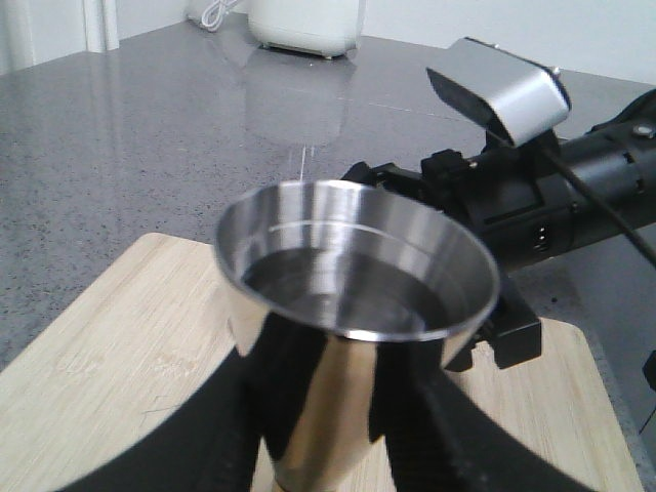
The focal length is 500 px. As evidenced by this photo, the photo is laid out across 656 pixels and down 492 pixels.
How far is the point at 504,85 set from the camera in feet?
0.675

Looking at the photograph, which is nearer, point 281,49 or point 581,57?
point 281,49

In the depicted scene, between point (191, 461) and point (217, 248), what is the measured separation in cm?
3.0

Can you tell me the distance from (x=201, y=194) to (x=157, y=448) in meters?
0.366

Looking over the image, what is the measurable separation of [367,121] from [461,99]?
430 millimetres

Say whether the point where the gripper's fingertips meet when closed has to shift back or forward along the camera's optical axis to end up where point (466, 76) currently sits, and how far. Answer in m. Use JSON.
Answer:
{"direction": "forward", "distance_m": 0.101}

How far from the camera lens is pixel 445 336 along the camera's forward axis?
0.230 feet

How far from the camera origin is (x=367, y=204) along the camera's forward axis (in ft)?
0.339

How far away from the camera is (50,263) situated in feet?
1.038

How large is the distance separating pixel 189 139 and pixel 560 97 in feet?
1.292

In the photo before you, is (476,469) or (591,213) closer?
(476,469)

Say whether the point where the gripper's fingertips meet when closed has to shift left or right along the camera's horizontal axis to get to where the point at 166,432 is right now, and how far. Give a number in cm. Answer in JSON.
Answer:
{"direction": "left", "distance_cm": 2.3}

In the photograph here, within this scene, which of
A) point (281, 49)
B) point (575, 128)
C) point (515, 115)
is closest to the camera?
point (515, 115)

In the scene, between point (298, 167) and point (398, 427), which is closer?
point (398, 427)

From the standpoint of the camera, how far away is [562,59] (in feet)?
3.791

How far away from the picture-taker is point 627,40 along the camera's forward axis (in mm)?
1112

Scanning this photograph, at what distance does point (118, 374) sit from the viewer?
22.8 cm

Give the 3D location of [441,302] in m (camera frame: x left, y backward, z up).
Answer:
(-0.021, -0.096, -0.015)

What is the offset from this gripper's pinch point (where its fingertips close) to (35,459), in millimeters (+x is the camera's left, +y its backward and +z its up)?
(108, -72, -54)

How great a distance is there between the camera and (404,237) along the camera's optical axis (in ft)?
0.334

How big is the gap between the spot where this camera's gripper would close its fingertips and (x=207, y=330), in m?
0.157

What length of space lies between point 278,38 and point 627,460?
83.5 centimetres

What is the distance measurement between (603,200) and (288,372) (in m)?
0.216

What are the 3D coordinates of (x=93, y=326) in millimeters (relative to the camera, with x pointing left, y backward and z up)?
(116, -251, -50)

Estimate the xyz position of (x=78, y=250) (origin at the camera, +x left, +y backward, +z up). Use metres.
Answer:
(0.163, -0.332, -0.016)

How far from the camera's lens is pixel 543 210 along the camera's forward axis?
0.790 ft

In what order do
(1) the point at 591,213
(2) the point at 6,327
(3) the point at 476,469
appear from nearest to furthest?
(3) the point at 476,469, (1) the point at 591,213, (2) the point at 6,327
